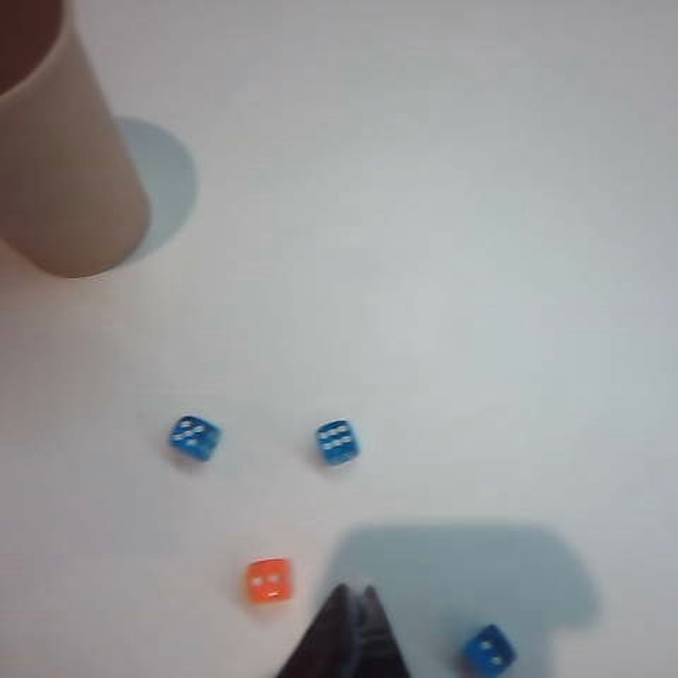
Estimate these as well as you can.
Does moving the blue dice at column 195, row 437 to the image centre require decreasing its x-coordinate? Answer: no
Reading the picture upward from its lower edge, which comes last, the orange die at column 267, row 579 or the blue dice at column 195, row 437? Answer: the blue dice
